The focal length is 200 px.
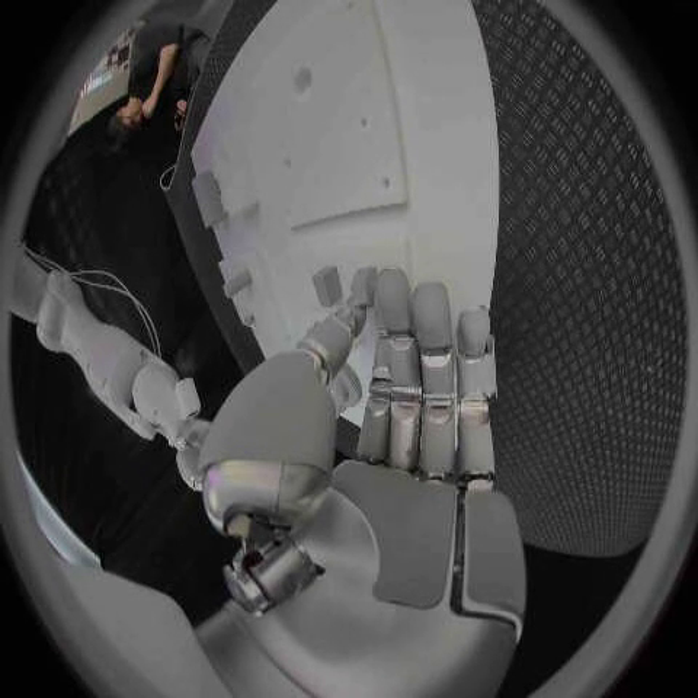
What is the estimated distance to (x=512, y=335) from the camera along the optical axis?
10.1cm

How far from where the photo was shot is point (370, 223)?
11.9cm

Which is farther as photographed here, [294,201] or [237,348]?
[237,348]

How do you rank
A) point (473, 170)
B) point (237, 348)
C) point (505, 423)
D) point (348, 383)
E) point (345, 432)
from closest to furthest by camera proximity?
point (473, 170)
point (505, 423)
point (348, 383)
point (345, 432)
point (237, 348)

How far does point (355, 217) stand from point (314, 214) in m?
0.03

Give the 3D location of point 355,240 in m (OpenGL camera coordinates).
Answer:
(0.002, 0.060, -0.128)

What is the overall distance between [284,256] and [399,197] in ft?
0.44

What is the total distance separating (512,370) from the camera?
0.363ft

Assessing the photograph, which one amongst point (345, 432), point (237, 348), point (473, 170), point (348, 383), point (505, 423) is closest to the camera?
point (473, 170)

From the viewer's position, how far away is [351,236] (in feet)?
0.43

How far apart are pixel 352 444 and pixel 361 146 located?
346 mm

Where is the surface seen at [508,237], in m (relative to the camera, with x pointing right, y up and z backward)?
(0.084, 0.048, -0.080)

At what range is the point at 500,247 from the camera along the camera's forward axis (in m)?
0.09

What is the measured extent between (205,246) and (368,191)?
1.257ft

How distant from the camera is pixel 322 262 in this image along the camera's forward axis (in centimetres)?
15.4

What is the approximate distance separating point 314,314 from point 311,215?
0.09 m

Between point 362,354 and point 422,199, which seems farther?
point 362,354

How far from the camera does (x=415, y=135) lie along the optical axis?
0.08 metres

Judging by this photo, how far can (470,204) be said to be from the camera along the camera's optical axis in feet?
0.27

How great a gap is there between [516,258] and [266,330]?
297 millimetres

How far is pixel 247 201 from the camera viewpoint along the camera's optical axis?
158mm

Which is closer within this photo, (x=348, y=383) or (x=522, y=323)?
(x=522, y=323)

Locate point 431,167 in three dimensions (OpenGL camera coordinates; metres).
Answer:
(0.042, 0.077, -0.082)
